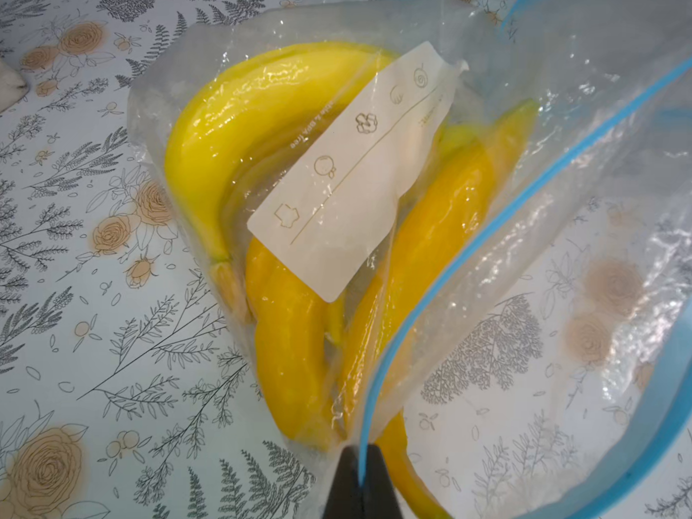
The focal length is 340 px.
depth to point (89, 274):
24.0 cm
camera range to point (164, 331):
22.3 cm
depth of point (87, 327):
22.6 cm
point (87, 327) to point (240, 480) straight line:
13.9 cm
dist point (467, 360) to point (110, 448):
21.9 cm
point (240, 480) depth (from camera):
18.9 cm
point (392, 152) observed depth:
15.4 cm
